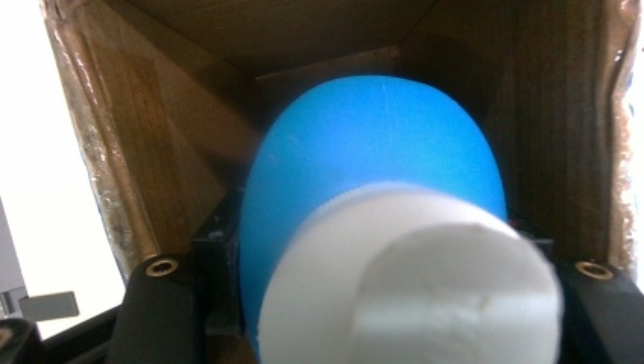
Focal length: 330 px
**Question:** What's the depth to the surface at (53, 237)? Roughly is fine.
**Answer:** Approximately 26 cm

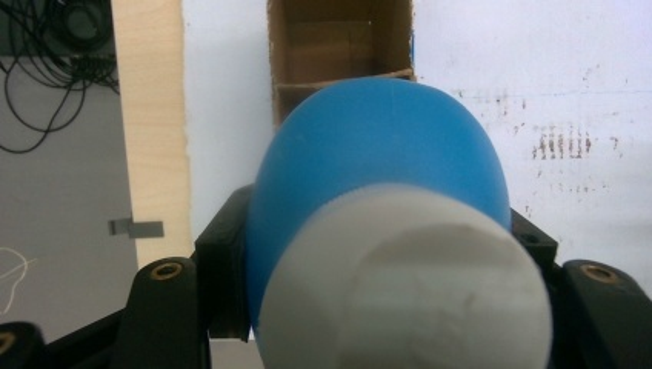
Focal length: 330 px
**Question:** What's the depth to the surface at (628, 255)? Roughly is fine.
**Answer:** Approximately 42 cm

